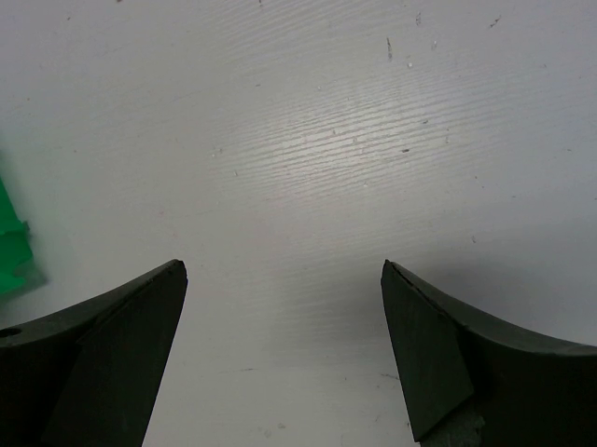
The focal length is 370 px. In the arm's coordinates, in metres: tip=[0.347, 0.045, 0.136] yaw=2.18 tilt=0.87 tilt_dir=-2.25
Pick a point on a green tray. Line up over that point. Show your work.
Green tray: at (11, 246)
Going straight down, the gripper lands at: (342, 242)
Offset right in the picture ≈ -0.312 m
Offset up in the picture ≈ -0.014 m
Picture right, in the arm's axes = (cos(yaw), sin(yaw)) = (cos(2.18), sin(2.18)) = (-0.572, 0.820)
Picture up, in the arm's axes = (-sin(yaw), cos(yaw)) = (-0.820, -0.572)
Move = offset right * picture right + offset up * picture up = -0.312 * (-0.572, 0.820) + (-0.014) * (-0.820, -0.572) = (0.190, -0.248) m
Goal = tip + move = (0.347, 0.045) + (0.190, -0.248) = (0.537, -0.203) m
Length of the move = sqrt(0.190^2 + (-0.248)^2) = 0.312 m
Lined up before the move (within 0.02 m)? 0.312 >= 0.02, so no
